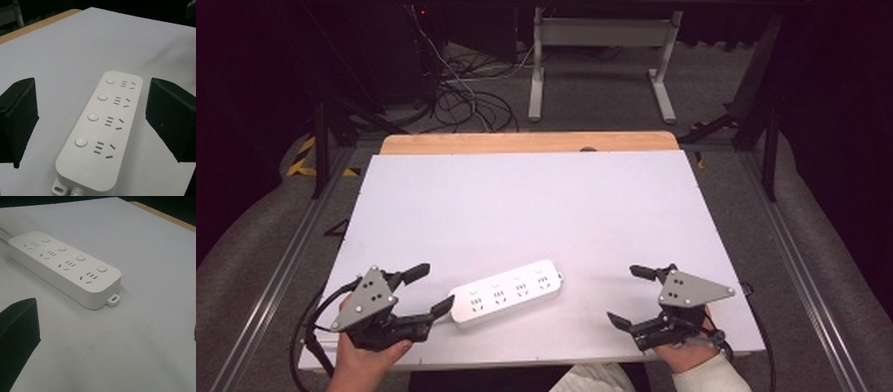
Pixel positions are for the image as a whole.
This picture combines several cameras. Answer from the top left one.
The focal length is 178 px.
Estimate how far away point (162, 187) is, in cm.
19.8
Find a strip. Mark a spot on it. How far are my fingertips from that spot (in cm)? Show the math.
Where the fingertips would meet: pixel (88, 90), depth: about 10.8 cm
Strip: pixel (101, 126), depth: about 22.9 cm
Forward = object depth - fingertip depth = 22.9 - 10.8 = 12.1 cm
Right of the fingertips: about 2.3 cm
Down from the fingertips: about 4.1 cm
Straight-line distance = sqrt(forward^2 + right^2 + down^2) = sqrt(12.1^2 + 2.3^2 + 4.1^2) = 13.0 cm
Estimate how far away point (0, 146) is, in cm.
7.7
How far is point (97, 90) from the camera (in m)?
0.282
